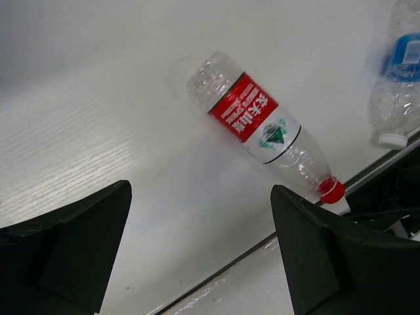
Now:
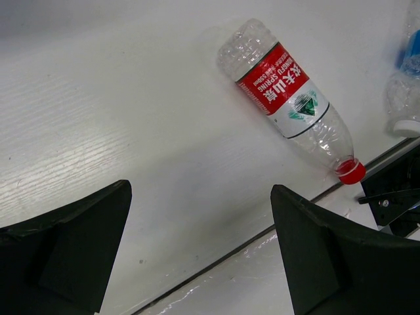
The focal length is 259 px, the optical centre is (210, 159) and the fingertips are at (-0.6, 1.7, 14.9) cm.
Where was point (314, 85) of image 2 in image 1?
[285, 110]
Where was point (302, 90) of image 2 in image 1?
[269, 120]
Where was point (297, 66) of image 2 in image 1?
[264, 95]
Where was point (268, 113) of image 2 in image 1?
[240, 141]
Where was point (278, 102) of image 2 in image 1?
[247, 132]
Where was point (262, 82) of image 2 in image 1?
[228, 115]
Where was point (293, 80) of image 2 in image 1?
[259, 111]
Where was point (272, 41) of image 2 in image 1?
[237, 72]
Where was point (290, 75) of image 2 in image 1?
[256, 106]
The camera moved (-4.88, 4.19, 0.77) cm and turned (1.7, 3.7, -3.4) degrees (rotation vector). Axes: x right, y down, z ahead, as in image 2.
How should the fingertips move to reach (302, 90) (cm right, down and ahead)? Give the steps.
Match in image 1: (269, 120)
Lens distortion: small
With the camera's turn undone = (269, 120) rotated by (-1.7, -3.7, 3.4) degrees = (253, 131)
Shift in x = 253 − 302 = -49 px
Pixels from centre = 253 − 210 = 43 px
Depth = (focal length × move right − pixels from centre × move ahead) / shift = (259 × (-4.88) − 43 × 0.77) / (-49) = (-1263.92 − 33.11) / (-49) = -1297.03 / (-49) = 26.5 cm
Right of the camera = (x − centre x) × depth / focal length = (302 − 210) × 26.5 / 259 = 9.4 cm
Down from the camera = (y − centre y) × depth / focal length = (90 − 159) × 26.5 / 259 = -7.1 cm
Offset = (right, down, depth) − fingertips = (9.4, -7.1, 26.5) − (-0.6, 1.7, 14.9) = (10.0, -8.8, 11.6) cm
Between the fingers? no
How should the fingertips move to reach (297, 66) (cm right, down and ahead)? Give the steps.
Match in image 1: (264, 95)
Lens distortion: small
With the camera's turn undone = (264, 95) rotated by (-1.7, -3.7, 3.4) degrees = (250, 107)
Shift in x = 250 − 297 = -47 px
Pixels from centre = 250 − 210 = 40 px
Depth = (focal length × move right − pixels from centre × move ahead) / shift = (259 × (-4.88) − 40 × 0.77) / (-47) = (-1263.92 − 30.8) / (-47) = -1294.72 / (-47) = 27.5 cm
Right of the camera ≈ 9.4 cm
Down from the camera ≈ -10.0 cm
Offset = (right, down, depth) − fingertips = (9.4, -10.0, 27.5) − (-0.6, 1.7, 14.9) = (10.0, -11.7, 12.6) cm
Between the fingers? no
